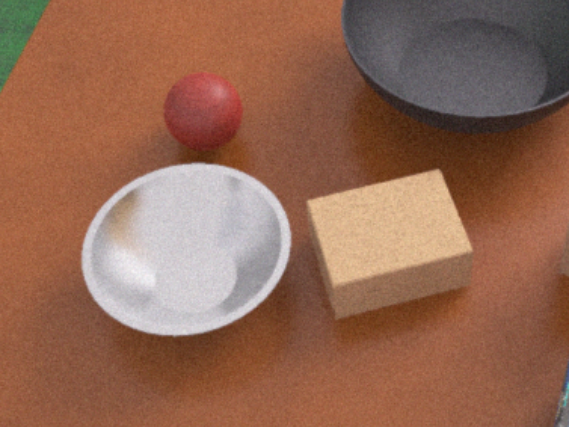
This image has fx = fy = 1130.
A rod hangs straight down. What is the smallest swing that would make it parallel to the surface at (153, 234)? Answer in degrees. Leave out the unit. 44
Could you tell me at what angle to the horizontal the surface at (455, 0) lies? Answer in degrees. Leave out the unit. 44
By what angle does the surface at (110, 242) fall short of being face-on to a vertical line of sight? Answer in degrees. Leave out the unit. 52
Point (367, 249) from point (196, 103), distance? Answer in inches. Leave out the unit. 5
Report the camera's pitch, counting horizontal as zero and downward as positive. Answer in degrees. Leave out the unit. 53
